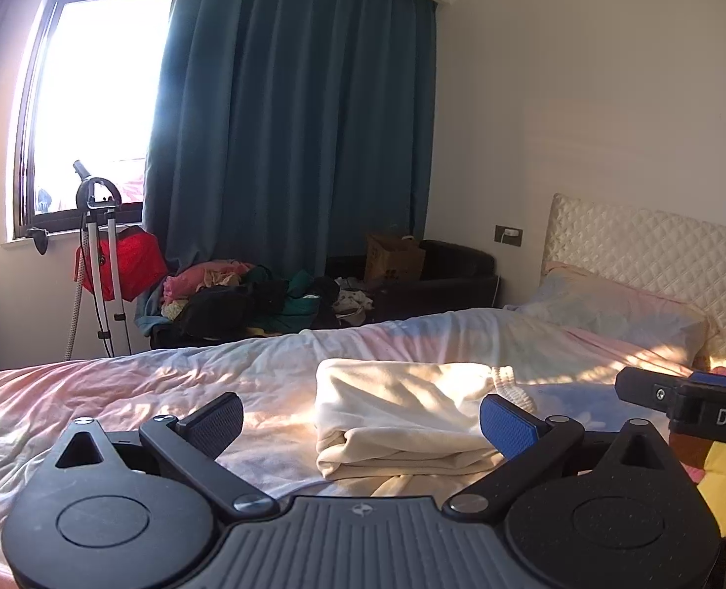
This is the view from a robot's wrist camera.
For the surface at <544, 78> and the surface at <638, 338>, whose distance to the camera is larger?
The surface at <544, 78>
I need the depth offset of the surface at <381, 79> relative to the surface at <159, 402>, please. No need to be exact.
About 1.3 meters
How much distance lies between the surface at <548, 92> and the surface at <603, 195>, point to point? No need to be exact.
About 0.6 meters
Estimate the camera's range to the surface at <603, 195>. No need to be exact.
About 1.2 meters
